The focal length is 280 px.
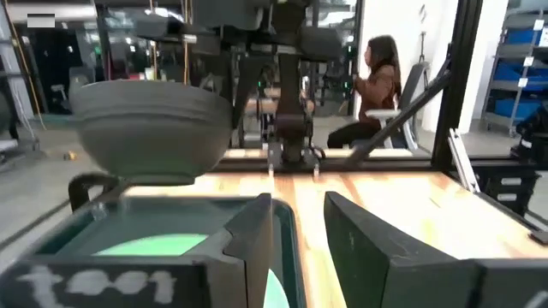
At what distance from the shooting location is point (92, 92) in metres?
0.215

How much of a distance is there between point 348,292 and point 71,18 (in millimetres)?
5732

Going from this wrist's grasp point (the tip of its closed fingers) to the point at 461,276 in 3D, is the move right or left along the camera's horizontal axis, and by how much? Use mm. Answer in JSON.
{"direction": "right", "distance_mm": 17}

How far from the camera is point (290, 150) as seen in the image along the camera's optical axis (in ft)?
2.172

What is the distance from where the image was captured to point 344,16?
4536 mm

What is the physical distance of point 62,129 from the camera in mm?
4434

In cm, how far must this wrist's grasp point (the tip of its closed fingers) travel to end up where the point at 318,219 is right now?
37.9

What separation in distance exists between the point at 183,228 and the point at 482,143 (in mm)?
3988

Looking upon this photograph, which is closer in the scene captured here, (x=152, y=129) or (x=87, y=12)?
(x=152, y=129)

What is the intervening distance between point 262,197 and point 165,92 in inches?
6.30

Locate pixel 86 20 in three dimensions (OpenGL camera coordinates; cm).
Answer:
(-298.0, 214.2, -432.6)

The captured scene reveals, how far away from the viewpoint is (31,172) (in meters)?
2.764

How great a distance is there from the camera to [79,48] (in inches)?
174.59

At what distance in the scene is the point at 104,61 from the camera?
14.838ft

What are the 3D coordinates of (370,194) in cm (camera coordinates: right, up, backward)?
(19.2, -7.7, -56.1)

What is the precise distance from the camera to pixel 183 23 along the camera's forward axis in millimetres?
255

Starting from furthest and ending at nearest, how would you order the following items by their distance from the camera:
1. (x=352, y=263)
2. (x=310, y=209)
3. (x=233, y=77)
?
(x=310, y=209) > (x=233, y=77) > (x=352, y=263)

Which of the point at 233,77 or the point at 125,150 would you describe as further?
the point at 233,77

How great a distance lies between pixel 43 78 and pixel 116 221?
5480 mm

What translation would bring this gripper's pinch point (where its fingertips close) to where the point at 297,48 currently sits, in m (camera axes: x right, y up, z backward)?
(0.009, 0.115, -0.135)

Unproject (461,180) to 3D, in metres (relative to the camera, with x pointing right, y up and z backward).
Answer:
(0.409, -0.052, -0.604)

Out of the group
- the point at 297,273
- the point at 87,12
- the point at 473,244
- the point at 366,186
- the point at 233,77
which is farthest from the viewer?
the point at 87,12

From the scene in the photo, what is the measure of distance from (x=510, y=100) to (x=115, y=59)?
5892mm

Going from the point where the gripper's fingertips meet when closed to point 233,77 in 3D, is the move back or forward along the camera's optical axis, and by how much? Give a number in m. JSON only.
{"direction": "forward", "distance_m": 0.155}

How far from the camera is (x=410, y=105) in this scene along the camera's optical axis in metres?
0.630

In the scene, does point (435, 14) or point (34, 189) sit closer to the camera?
point (34, 189)

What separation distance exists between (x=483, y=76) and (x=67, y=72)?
20.966 feet
